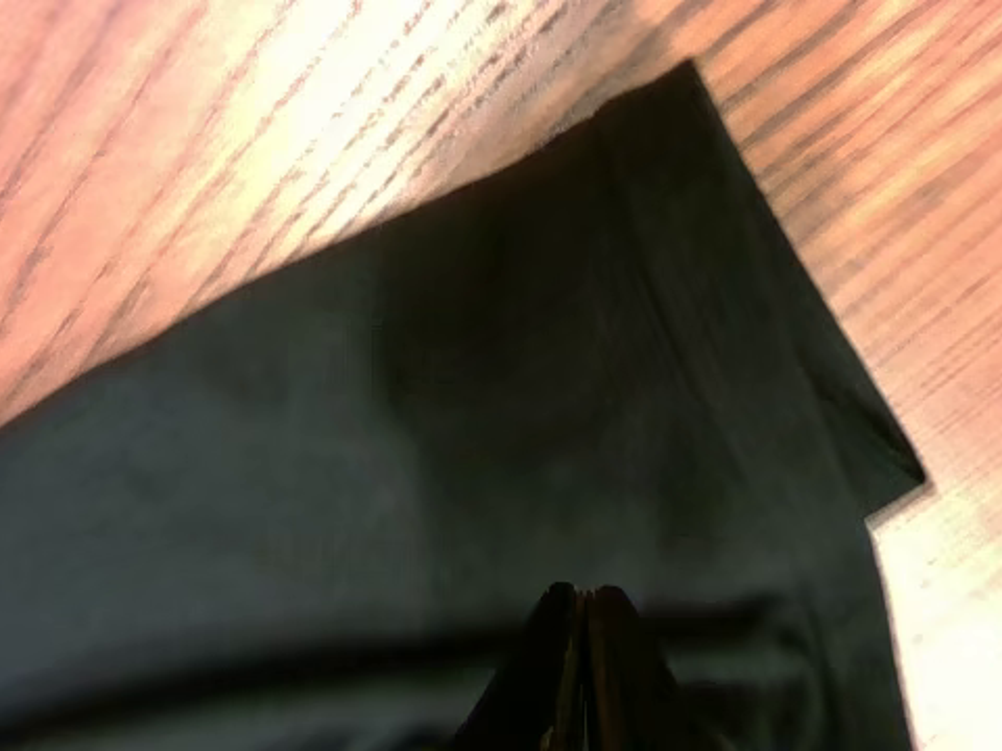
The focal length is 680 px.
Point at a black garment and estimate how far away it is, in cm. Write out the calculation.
Position in the image: (535, 395)
Opposite edges: (40, 405), (886, 408)
Span in pixels = √((886 - 40)² + (408 - 405)²) = 846 px
Physical span ≈ 19.5 cm
Distance = focal length · physical span / span in pixels = 680 · 19.5 / 846 = 15.7 cm
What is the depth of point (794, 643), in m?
0.181
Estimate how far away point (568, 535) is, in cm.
16.8
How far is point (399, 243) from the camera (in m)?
0.142
